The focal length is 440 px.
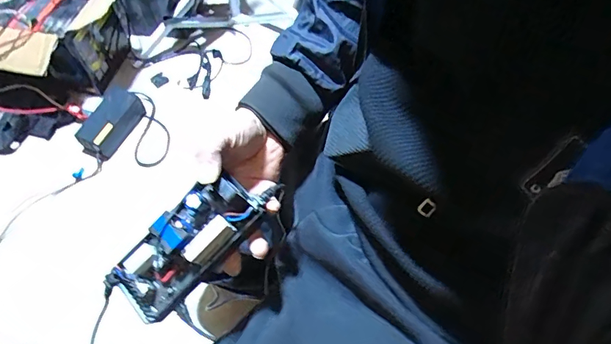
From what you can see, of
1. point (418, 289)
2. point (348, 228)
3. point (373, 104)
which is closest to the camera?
point (373, 104)

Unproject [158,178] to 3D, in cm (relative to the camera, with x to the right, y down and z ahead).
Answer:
(-35.6, 1.5, 107.1)

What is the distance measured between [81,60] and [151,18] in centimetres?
22.0

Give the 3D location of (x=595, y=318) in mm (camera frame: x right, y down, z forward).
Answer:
(153, 78, 234)

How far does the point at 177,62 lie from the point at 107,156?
330 mm

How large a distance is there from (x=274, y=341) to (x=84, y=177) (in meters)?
0.771

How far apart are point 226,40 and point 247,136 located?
0.867 meters

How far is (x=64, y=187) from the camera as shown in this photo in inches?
40.37

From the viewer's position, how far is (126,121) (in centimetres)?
107.2

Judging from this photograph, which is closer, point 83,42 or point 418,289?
point 418,289

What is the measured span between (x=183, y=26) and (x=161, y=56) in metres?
0.103

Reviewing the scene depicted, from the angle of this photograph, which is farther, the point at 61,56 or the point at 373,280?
the point at 61,56

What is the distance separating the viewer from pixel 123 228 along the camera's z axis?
1.073 meters

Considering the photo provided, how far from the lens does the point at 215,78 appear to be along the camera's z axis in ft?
3.865

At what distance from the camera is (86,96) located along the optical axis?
43.55 inches

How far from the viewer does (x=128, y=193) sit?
105.7 centimetres

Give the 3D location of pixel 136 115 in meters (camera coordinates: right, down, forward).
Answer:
(-0.416, -0.139, 1.087)

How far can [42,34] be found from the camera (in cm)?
98.7

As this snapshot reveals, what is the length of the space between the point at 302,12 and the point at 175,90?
2.424 feet

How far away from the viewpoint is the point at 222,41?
1.225 metres

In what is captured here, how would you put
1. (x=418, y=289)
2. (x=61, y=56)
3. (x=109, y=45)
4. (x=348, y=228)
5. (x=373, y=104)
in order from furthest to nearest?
1. (x=109, y=45)
2. (x=61, y=56)
3. (x=348, y=228)
4. (x=418, y=289)
5. (x=373, y=104)

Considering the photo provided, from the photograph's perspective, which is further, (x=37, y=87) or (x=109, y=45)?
(x=109, y=45)

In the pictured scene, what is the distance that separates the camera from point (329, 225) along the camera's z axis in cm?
46.5
